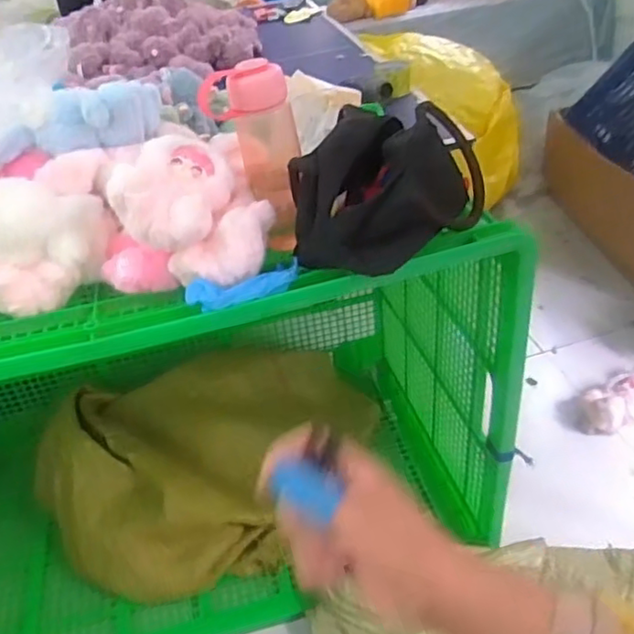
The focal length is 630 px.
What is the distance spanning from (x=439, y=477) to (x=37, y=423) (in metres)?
0.872

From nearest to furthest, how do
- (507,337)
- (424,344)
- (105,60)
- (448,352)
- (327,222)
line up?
(327,222), (507,337), (448,352), (424,344), (105,60)

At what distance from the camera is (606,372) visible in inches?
57.36

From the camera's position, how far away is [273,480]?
1.215 ft

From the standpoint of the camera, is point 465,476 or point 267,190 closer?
point 267,190

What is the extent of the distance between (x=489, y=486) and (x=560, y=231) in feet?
4.005

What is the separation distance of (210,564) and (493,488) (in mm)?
508

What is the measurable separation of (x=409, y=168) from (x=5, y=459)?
3.724ft

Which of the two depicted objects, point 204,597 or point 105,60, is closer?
point 204,597

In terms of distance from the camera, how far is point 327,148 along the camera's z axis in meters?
0.707

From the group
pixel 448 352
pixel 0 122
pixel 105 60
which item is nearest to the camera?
pixel 0 122

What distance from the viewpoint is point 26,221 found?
70.3 centimetres

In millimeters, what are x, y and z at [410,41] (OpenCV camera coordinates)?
(302, -891, 2043)

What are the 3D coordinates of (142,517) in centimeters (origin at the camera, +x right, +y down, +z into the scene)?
(-30.7, 35.2, 111.0)

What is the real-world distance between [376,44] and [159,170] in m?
1.611

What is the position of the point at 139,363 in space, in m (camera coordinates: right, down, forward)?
(-0.374, 0.098, 1.331)

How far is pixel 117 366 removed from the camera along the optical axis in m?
1.319

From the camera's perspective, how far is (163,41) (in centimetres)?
174.2

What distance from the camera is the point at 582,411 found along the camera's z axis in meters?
1.354

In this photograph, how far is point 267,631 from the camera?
106.9 cm

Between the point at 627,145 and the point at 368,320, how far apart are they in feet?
3.359

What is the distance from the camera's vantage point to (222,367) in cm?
130.0
